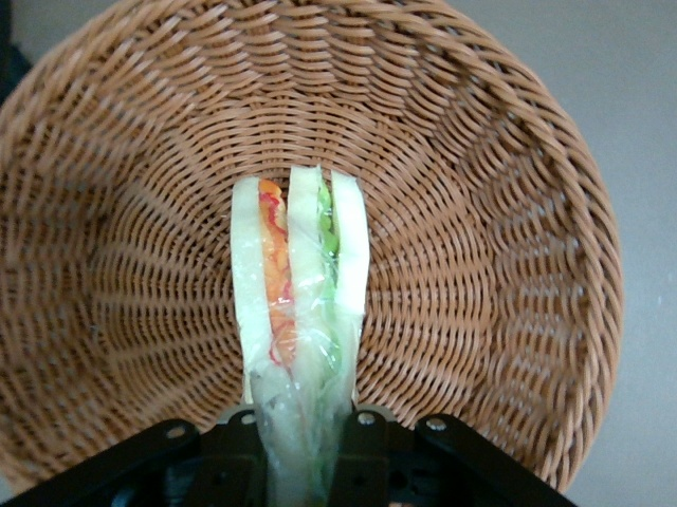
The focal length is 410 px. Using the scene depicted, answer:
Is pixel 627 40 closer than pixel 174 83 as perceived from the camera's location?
No

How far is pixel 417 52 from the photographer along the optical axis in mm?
173

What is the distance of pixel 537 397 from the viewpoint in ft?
0.624

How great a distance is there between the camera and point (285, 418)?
4.70 inches

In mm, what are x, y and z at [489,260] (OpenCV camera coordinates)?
(77, 1, 214)

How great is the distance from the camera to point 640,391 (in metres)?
0.234

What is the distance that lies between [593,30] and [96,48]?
0.243 meters

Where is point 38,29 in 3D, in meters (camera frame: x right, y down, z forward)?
(-0.163, -0.124, 0.221)

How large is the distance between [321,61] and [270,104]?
3.4 centimetres

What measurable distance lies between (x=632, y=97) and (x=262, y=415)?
0.246 metres

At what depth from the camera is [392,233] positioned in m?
0.208

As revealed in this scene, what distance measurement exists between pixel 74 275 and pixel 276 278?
13.5cm

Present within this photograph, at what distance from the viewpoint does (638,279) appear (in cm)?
22.9

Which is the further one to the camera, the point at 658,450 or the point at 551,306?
the point at 658,450

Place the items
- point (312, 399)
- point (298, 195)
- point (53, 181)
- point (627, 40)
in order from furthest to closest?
point (627, 40) > point (53, 181) > point (298, 195) > point (312, 399)

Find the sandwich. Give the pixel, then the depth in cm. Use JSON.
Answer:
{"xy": [299, 306], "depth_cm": 14.2}

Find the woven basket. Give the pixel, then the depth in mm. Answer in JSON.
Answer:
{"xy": [496, 263], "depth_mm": 211}

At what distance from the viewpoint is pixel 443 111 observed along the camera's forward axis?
19.1 centimetres

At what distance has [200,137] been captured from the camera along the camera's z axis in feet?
0.690
